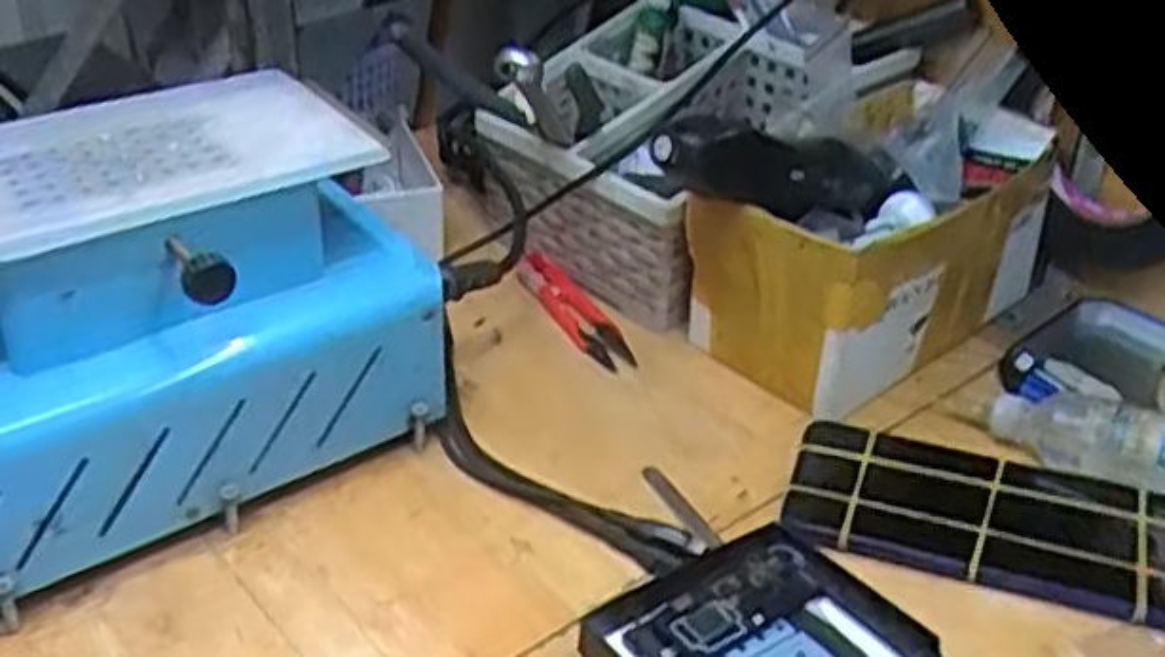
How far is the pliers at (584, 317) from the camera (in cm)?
61.7
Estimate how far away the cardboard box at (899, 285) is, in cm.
59.7
